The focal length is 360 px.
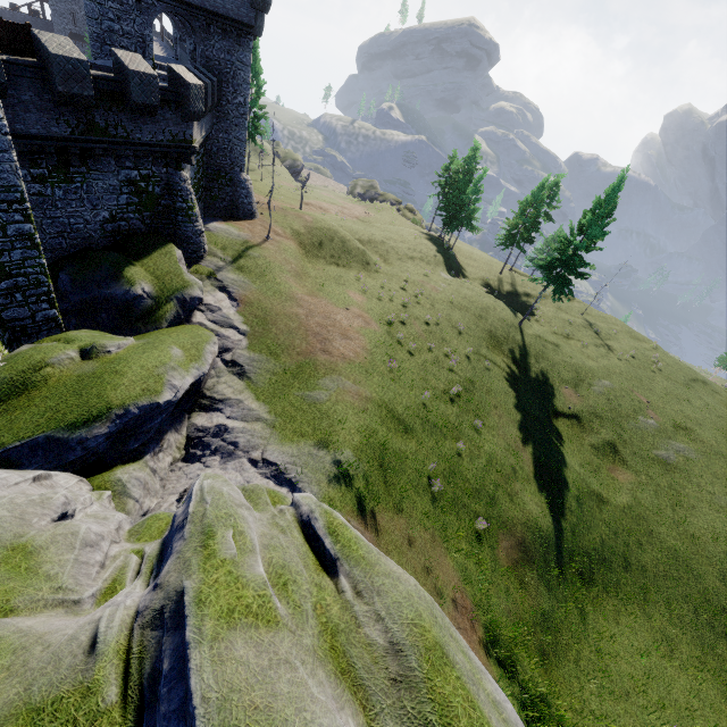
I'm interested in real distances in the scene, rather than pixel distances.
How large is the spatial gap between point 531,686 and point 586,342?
3582 cm

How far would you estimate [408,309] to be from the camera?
103 feet

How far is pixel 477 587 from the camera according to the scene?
16609 millimetres

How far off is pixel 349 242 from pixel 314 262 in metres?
5.64

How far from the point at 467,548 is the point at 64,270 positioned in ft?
80.1

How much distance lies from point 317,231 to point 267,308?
49.6 feet

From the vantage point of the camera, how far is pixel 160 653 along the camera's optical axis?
12.7 feet

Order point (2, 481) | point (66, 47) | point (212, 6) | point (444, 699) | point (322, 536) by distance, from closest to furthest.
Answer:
point (444, 699), point (322, 536), point (2, 481), point (66, 47), point (212, 6)

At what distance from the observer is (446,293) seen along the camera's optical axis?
37000 mm

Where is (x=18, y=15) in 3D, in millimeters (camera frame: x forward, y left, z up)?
(66062, 62656, 63275)

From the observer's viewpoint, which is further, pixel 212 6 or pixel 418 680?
pixel 212 6

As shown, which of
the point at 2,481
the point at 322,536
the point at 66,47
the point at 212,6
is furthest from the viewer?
the point at 212,6

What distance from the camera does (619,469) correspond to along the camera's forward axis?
28172 millimetres

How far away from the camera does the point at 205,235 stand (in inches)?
966

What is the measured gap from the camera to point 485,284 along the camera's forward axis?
4881cm

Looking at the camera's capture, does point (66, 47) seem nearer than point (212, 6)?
Yes

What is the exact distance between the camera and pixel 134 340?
17.7 m

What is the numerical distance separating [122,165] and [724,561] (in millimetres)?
42728

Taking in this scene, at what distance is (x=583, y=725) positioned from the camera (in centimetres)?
1591

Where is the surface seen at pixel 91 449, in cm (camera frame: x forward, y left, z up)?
(1184, 886, -279)

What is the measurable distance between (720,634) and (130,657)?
101 ft

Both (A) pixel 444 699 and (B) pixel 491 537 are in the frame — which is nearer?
(A) pixel 444 699

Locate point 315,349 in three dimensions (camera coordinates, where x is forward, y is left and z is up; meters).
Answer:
(21.14, 2.81, 0.83)
